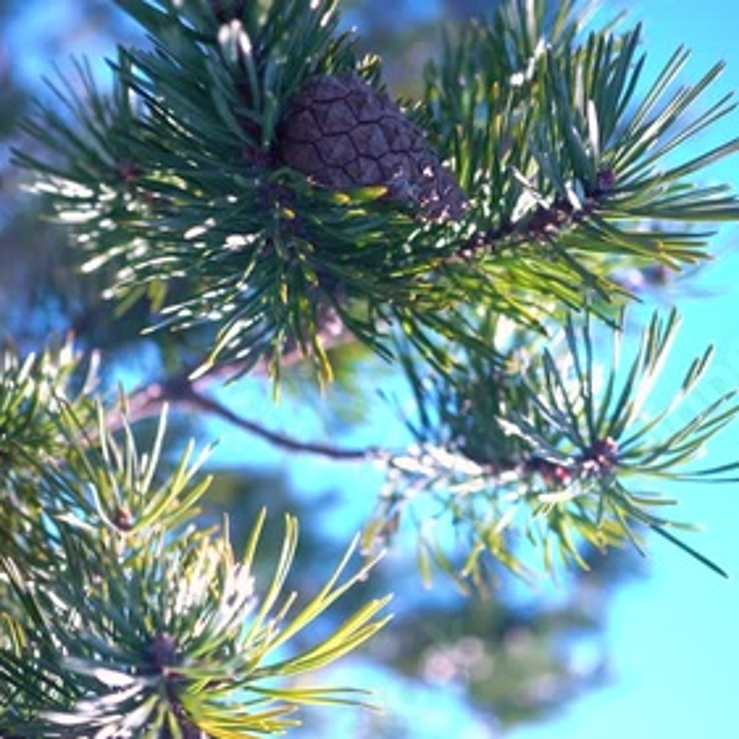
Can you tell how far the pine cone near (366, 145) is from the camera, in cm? The camera is 52.7 cm from the pine cone near (366, 145).
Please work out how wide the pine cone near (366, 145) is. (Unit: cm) I'd put it at 2.5 cm.
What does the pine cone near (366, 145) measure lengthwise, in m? 0.050 m.
